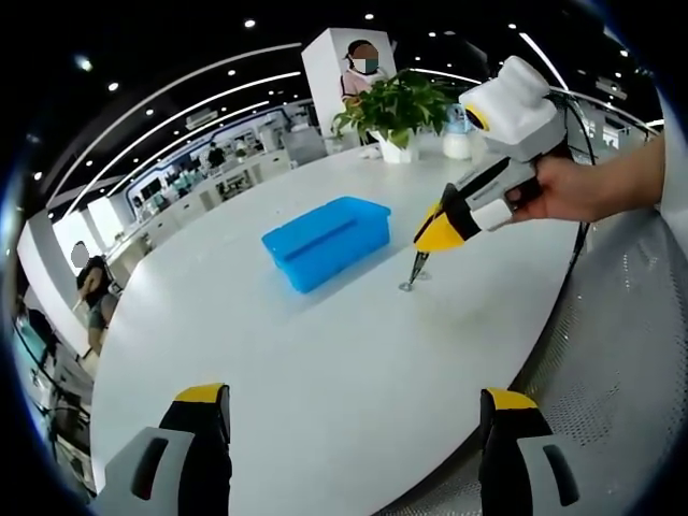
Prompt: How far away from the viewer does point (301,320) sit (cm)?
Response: 25.8

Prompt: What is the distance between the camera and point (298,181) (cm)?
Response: 77.9

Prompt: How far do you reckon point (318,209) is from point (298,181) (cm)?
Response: 50.2

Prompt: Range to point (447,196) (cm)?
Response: 19.7

